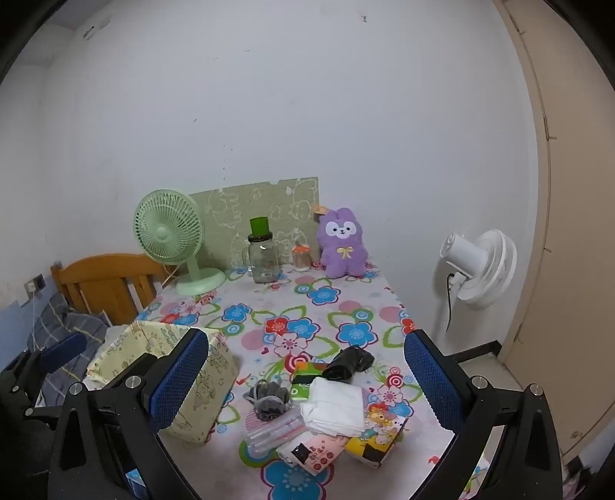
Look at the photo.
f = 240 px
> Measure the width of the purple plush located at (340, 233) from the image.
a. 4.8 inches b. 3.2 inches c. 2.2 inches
a
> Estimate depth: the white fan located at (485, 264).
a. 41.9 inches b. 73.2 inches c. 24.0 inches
c
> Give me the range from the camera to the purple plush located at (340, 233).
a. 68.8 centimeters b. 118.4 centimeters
a
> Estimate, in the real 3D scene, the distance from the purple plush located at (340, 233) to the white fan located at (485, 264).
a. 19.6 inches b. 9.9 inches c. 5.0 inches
a
